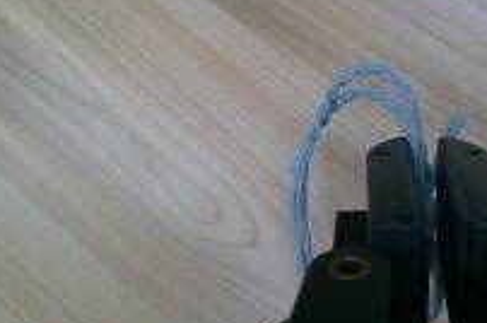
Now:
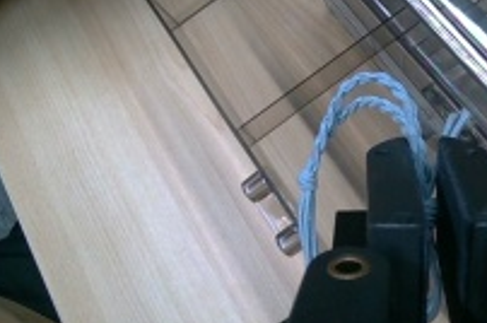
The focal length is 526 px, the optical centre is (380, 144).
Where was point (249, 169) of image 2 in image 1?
out of view
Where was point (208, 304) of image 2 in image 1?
out of view
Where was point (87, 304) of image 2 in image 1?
out of view
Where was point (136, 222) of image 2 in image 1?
out of view
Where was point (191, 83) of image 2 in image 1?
out of view
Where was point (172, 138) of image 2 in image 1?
out of view
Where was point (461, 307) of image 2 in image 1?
on the gripper
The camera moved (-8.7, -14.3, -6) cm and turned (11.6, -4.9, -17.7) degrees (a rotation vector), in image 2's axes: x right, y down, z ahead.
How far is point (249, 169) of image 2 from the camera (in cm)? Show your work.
In image 1: out of view, so can't triangulate
Depth by eye ≈ 29.1 cm
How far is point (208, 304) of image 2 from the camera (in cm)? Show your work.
In image 1: out of view, so can't triangulate
Depth by eye ≈ 27.0 cm
